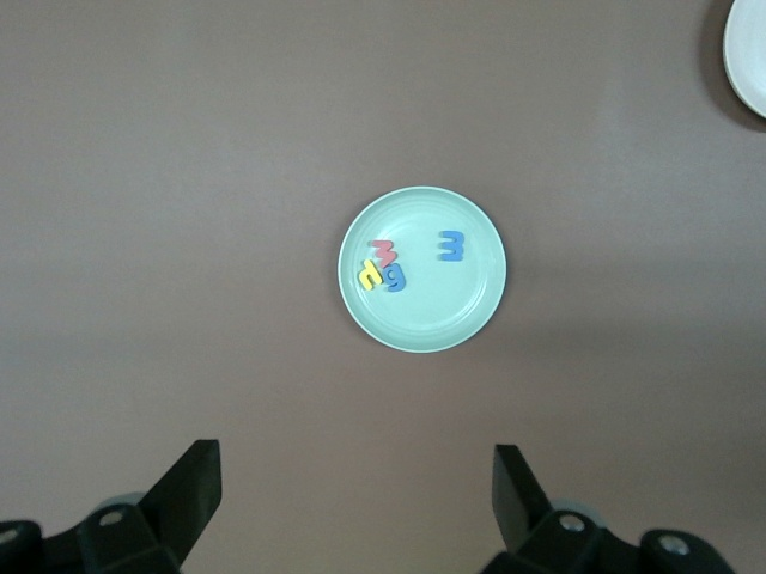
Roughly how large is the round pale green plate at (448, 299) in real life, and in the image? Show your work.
Physical size ≈ 19.9 cm
Edges: (339, 269), (505, 269)
Size in pixels = 505 - 339 = 166 px
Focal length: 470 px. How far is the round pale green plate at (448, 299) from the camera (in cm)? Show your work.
Depth = focal length × physical size / size in pixels = 470 × 19.9 / 166 = 56.3 cm
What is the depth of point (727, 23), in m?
0.516
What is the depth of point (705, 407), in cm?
59.3
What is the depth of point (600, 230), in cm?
56.5
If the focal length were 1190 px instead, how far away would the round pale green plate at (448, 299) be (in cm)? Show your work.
Depth = focal length × physical size / size in pixels = 1190 × 19.9 / 166 = 142.7 cm
